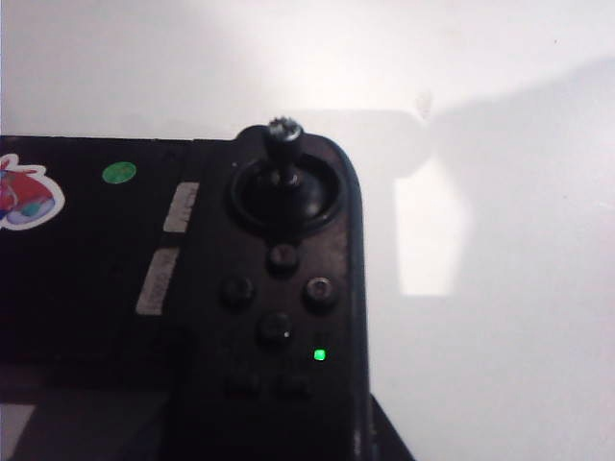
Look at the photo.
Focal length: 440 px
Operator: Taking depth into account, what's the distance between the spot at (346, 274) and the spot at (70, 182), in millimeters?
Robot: Estimated: 90 millimeters.
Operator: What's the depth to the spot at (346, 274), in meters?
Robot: It's about 0.090 meters away.
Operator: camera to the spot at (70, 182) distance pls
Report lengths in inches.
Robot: I'd say 5.1 inches.
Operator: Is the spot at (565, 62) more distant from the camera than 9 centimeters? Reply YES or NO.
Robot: YES
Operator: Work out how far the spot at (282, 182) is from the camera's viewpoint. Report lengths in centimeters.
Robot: Somewhere near 10.2 centimeters.
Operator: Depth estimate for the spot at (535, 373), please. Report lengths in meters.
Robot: About 0.130 meters from the camera.
